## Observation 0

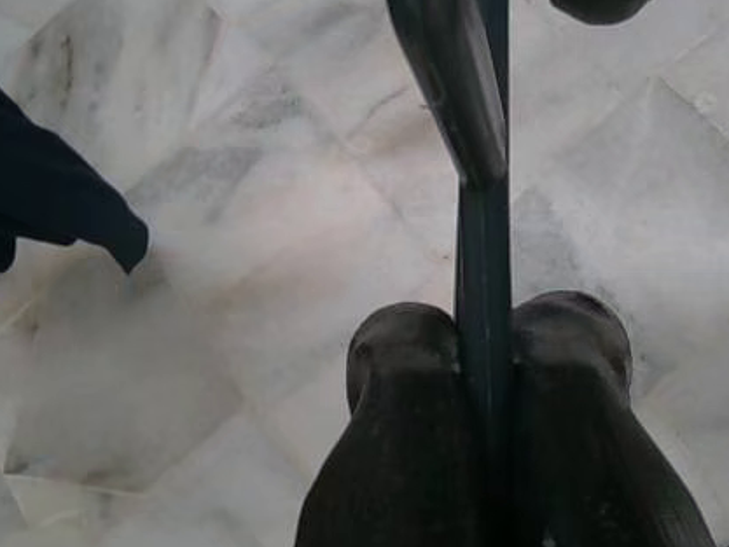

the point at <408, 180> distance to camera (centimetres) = 81
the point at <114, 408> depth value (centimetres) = 88
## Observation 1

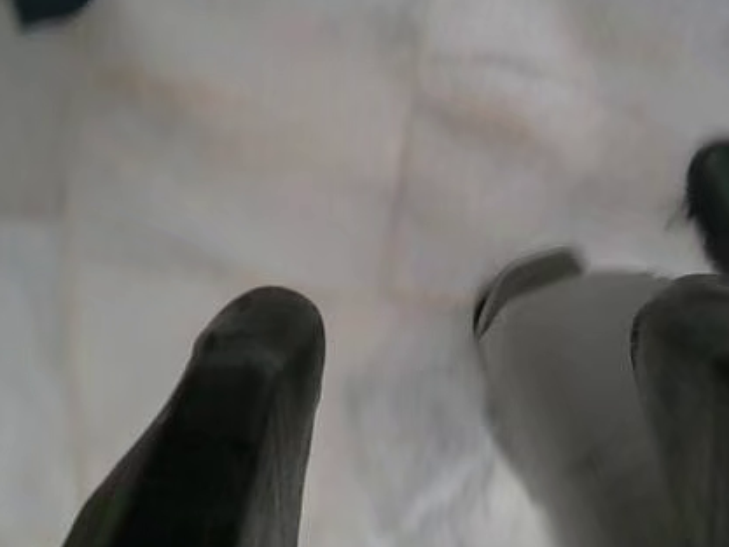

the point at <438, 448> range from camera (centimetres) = 62
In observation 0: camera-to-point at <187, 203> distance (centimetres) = 91
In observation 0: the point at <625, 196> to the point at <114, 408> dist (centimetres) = 64
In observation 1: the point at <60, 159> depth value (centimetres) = 60
